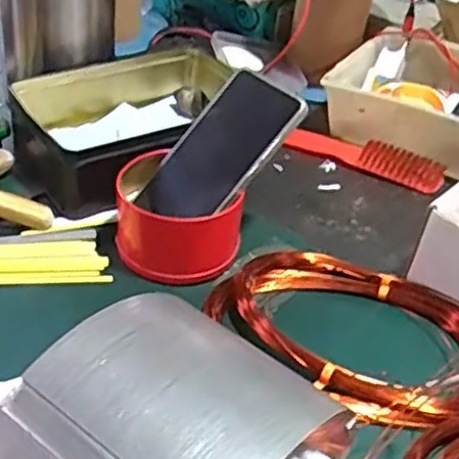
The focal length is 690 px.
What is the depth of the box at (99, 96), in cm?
67.2
